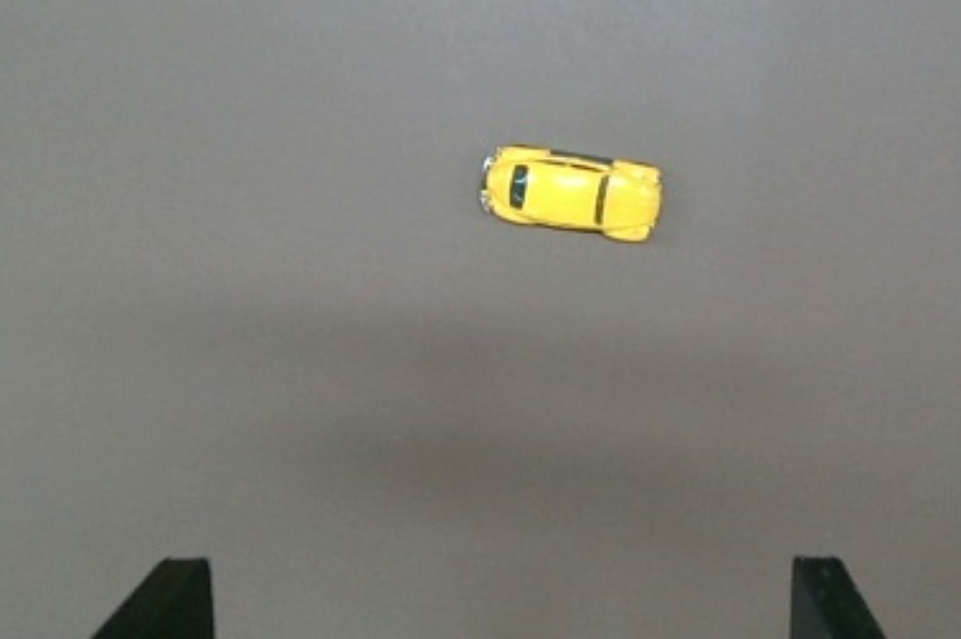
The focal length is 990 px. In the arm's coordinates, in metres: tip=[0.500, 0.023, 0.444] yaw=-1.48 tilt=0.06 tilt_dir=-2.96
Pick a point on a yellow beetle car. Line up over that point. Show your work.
Yellow beetle car: pixel (571, 196)
Where the gripper would land: (544, 203)
Error right in the image: about 0.016 m
Error up in the image: about 0.004 m
Image right, in the arm's axes = (cos(yaw), sin(yaw)) = (cos(-1.48), sin(-1.48)) = (0.091, -0.996)
Image up, in the arm's axes = (-sin(yaw), cos(yaw)) = (0.996, 0.091)
Move = error right * image right + error up * image up = 0.016 * (0.091, -0.996) + 0.004 * (0.996, 0.091) = (0.005, -0.016) m
Goal = tip + move = (0.500, 0.023) + (0.005, -0.016) = (0.505, 0.007) m
Length of the move = sqrt(0.005^2 + (-0.016)^2) = 0.017 m
Lined up before the move (within 0.02 m)? 0.017 < 0.02, so yes
